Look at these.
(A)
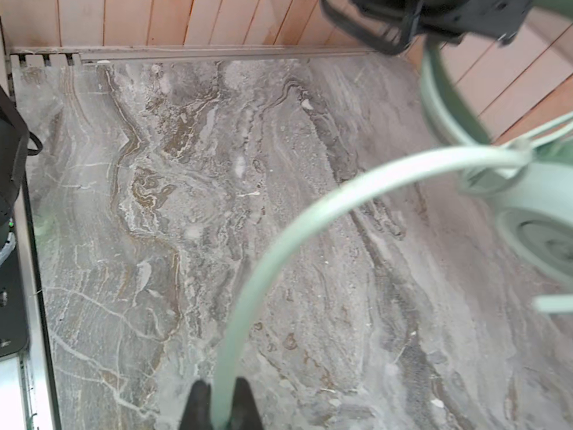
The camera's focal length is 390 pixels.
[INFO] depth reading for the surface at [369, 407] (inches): 15.6
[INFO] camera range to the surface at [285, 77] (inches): 24.4
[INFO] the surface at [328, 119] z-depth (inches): 23.8
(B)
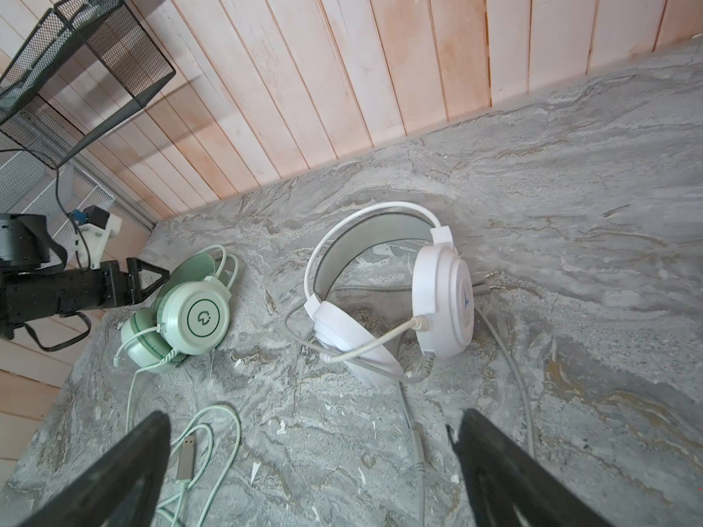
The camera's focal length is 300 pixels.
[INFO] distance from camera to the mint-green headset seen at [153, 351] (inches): 16.0
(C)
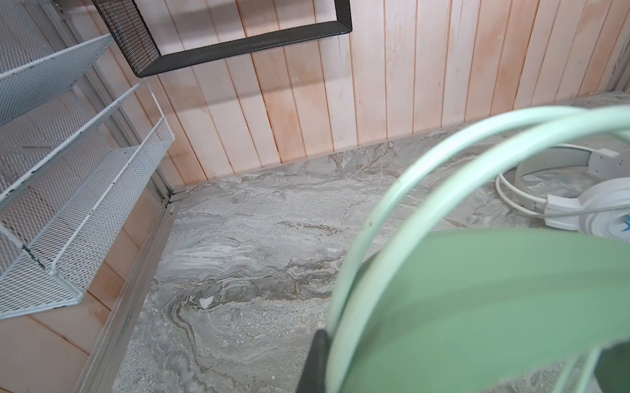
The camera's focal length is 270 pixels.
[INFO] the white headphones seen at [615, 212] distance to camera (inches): 12.2
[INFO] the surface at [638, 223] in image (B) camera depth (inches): 12.5
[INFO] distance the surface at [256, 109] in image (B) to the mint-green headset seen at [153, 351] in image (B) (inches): 17.6
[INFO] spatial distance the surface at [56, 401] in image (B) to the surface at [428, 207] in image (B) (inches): 31.0
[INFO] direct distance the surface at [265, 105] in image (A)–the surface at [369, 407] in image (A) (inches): 14.7
